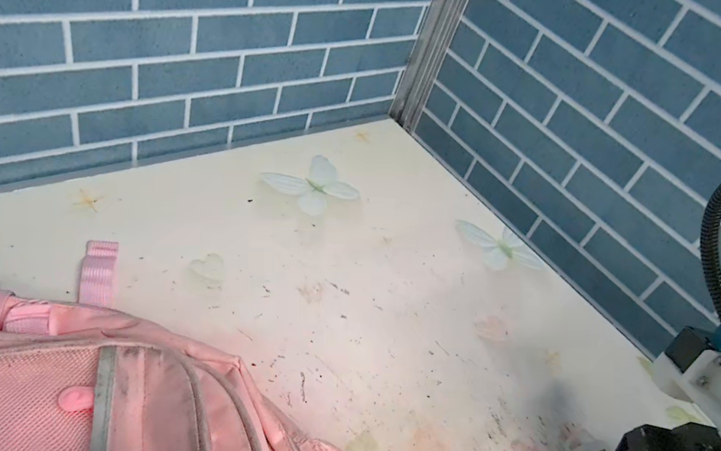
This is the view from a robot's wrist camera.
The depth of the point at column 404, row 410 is 43.7 centimeters.
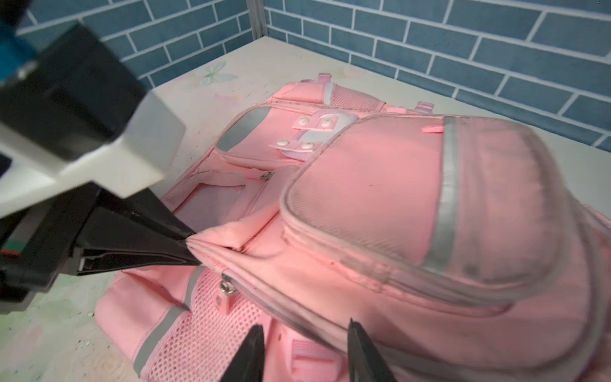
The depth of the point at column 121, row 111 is 8.2 centimeters.
